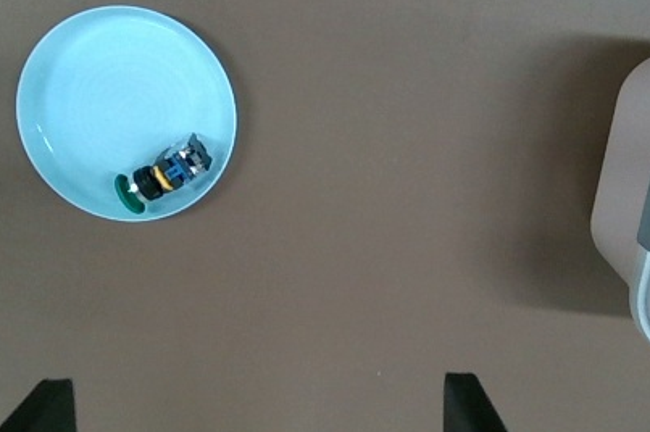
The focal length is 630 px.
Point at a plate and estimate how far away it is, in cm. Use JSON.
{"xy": [121, 81], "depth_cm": 53.7}
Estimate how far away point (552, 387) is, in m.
0.61
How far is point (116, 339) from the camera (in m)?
0.60
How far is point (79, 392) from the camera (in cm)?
61.2
